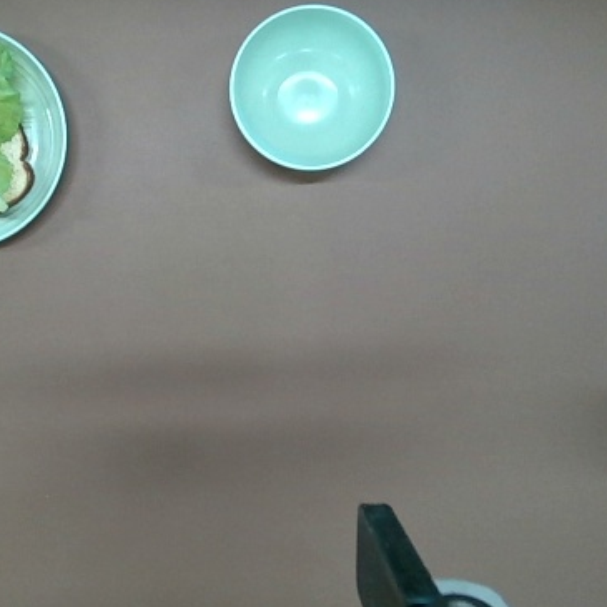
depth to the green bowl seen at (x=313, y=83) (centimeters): 56.9
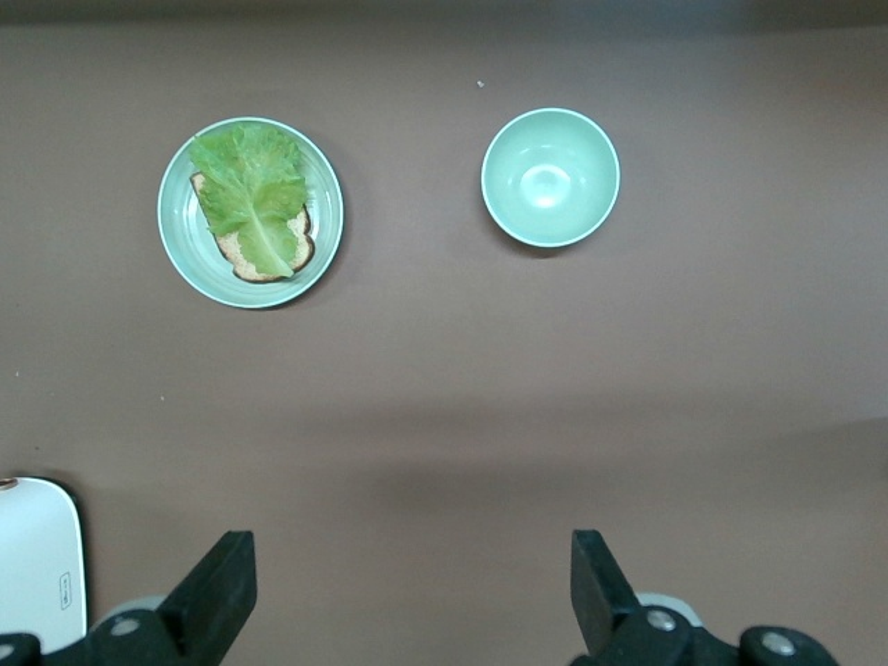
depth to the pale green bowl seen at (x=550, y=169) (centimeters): 56.5
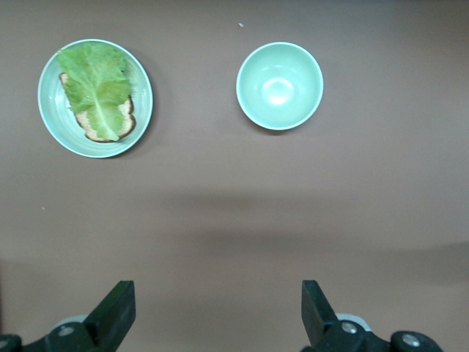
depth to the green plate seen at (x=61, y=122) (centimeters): 50.0
